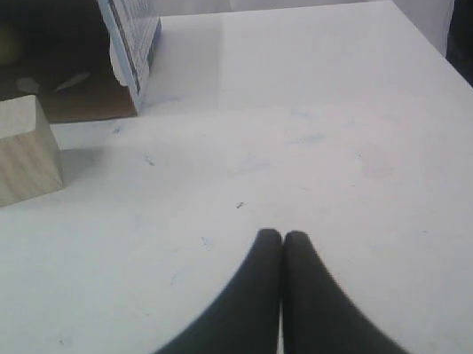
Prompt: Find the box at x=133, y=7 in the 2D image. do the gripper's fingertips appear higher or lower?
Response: lower

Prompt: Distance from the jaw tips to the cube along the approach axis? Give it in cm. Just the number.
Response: 23.2

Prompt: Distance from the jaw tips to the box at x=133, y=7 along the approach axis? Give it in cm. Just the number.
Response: 40.4

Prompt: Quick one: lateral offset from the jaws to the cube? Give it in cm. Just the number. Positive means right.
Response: -20.2

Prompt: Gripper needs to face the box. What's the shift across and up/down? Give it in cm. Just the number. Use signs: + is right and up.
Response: [-15.8, +4.8]

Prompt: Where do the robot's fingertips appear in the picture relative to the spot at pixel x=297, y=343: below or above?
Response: above

